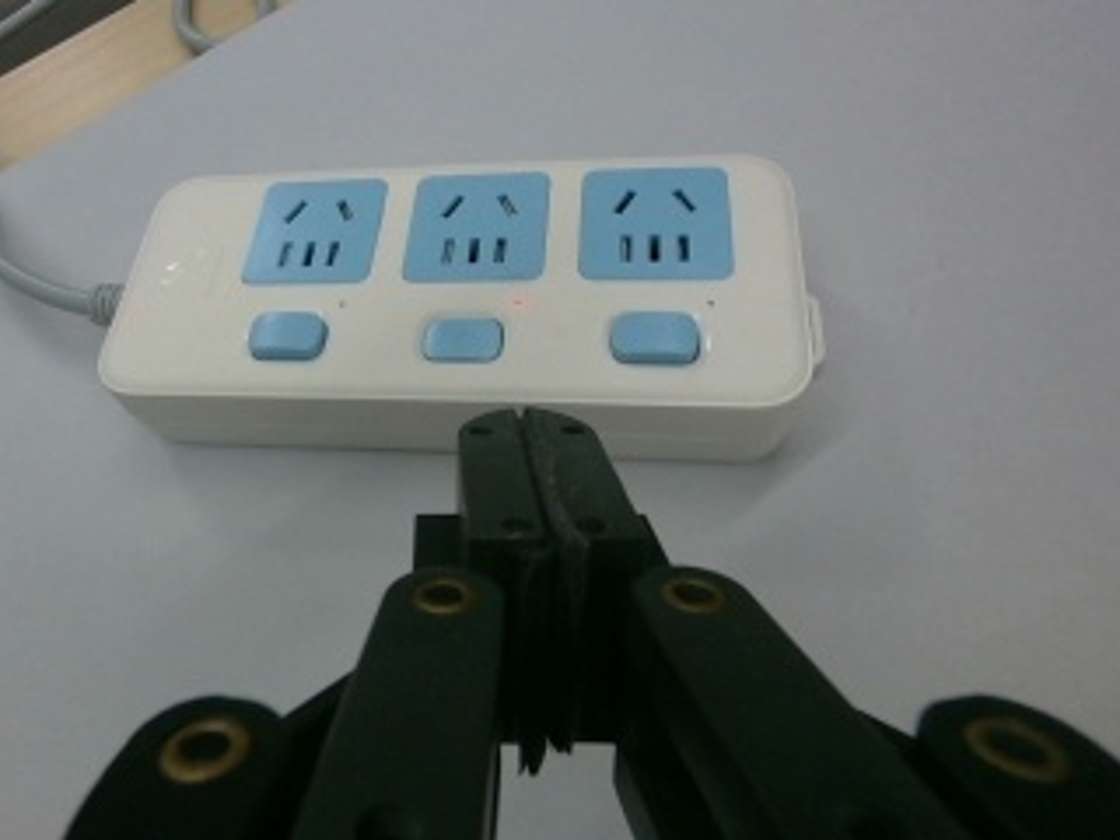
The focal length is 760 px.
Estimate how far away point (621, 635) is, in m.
0.077
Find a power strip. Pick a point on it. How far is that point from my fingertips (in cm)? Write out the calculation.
Where the fingertips would meet: pixel (523, 471), depth ≈ 11.4 cm
Power strip: pixel (470, 299), depth ≈ 17.7 cm
Forward = object depth - fingertip depth = 17.7 - 11.4 = 6.3 cm
Right of the fingertips ≈ -0.7 cm
Down from the fingertips ≈ -3.6 cm
Total distance = sqrt(forward^2 + right^2 + down^2) = sqrt(6.3^2 + (-0.7)^2 + (-3.6)^2) = 7.3 cm
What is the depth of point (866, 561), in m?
0.167
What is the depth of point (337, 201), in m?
0.199
